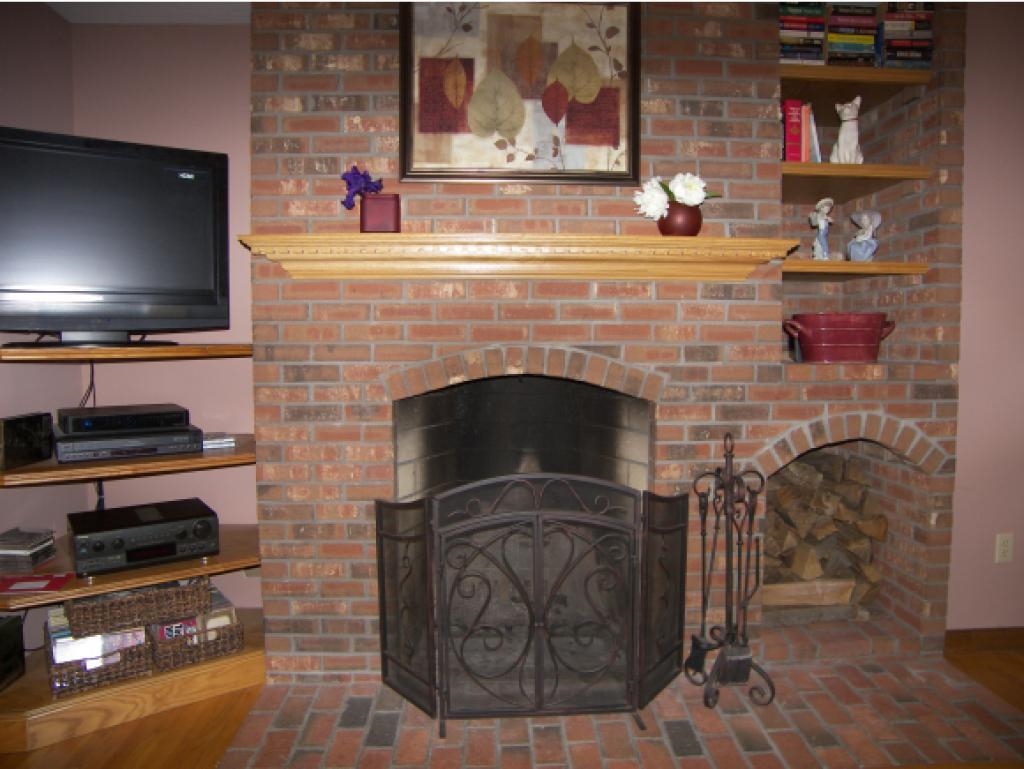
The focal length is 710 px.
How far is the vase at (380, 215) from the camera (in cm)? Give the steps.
Opposite edges: (359, 213), (401, 213)
True size ≈ 13.6 cm
Apparent size = 401 − 359 = 42 px
Distance = focal length × true size ÷ apparent size = 710 × 13.6 ÷ 42 = 229.9 cm
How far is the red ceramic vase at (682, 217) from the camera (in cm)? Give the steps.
Opposite edges: (656, 222), (702, 222)
True size ≈ 15.3 cm
Apparent size = 702 − 656 = 46 px
Distance = focal length × true size ÷ apparent size = 710 × 15.3 ÷ 46 = 236.2 cm
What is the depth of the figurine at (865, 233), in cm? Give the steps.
Opposite edges: (866, 210), (860, 261)
True size ≈ 18.7 cm
Apparent size = √((866 − 860)² + (261 − 210)²) = 51 px
Distance = focal length × true size ÷ apparent size = 710 × 18.7 ÷ 51 = 260.3 cm
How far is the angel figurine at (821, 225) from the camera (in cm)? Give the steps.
Opposite edges: (824, 198), (819, 260)
True size ≈ 22.7 cm
Apparent size = √((824 − 819)² + (260 − 198)²) = 62 px
Distance = focal length × true size ÷ apparent size = 710 × 22.7 ÷ 62 = 260.0 cm
